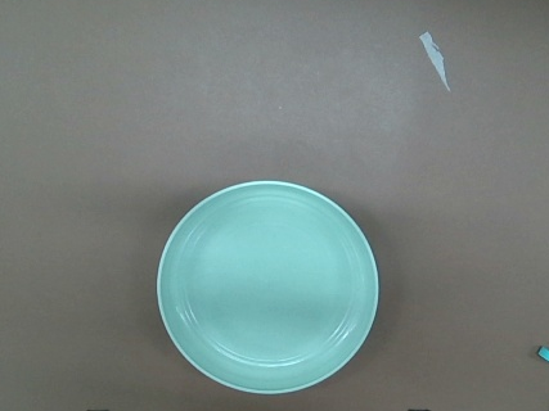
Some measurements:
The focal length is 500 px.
what depth is the point at (109, 315) at
(a) 3879 mm (b) 479 mm (c) 1932 mm (d) 962 mm
(b)

From where this photo was taken, how far away is the point at (323, 189)?
(a) 960 mm (b) 457 mm
(b)

How far back from the lens is the point at (31, 192)?
(a) 287 mm (b) 177 mm (c) 109 mm (d) 467 mm
(d)

Give me the depth of the point at (283, 347).
(a) 470 mm (b) 225 mm (c) 107 mm (d) 983 mm
(a)

Camera distance of the point at (170, 152)?
(a) 458 mm (b) 231 mm
(a)

